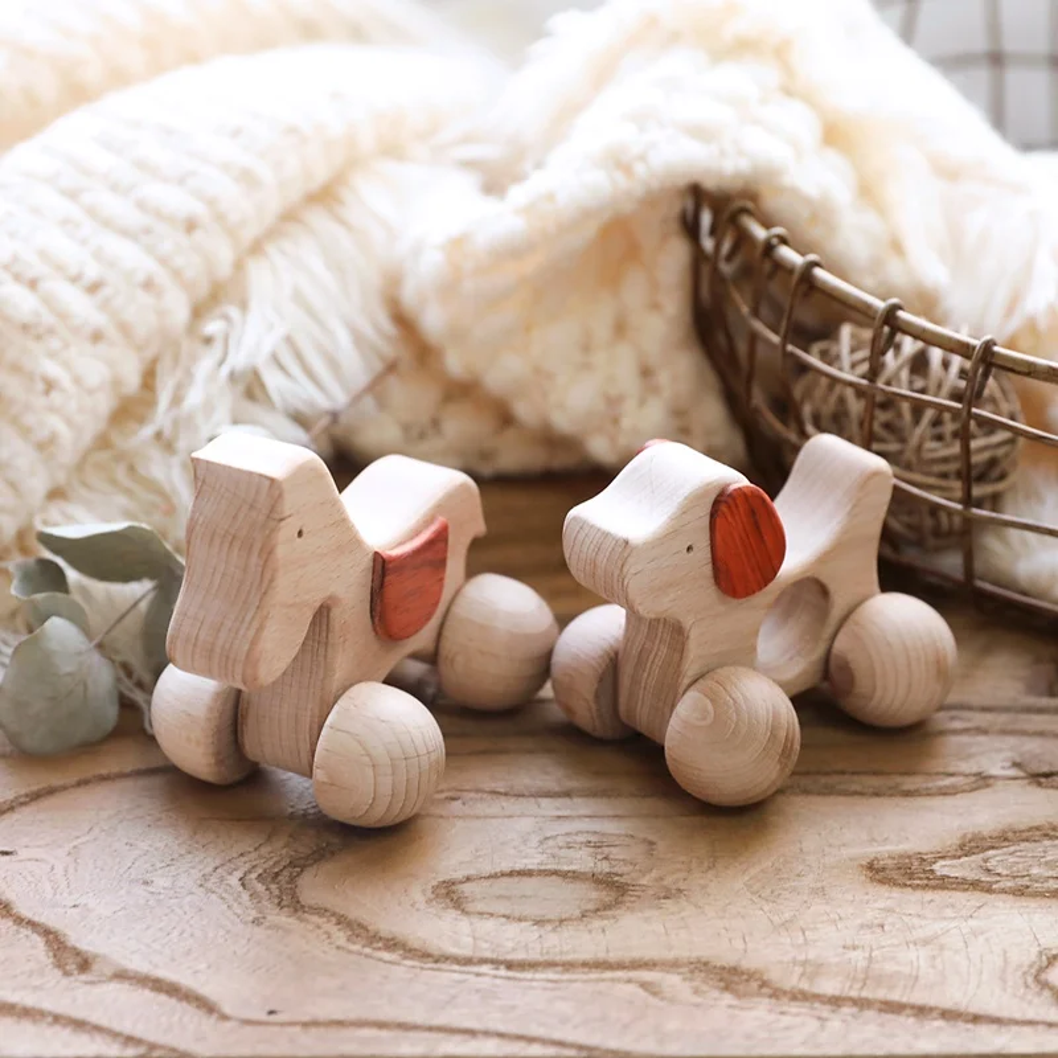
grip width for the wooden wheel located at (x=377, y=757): 3 centimeters
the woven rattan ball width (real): 7 centimeters
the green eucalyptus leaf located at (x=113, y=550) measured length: 4 centimeters
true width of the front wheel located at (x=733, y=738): 3 centimeters
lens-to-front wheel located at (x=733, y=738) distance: 48 centimeters
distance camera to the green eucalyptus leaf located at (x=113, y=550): 52 centimeters
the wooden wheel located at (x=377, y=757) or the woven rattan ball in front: the wooden wheel
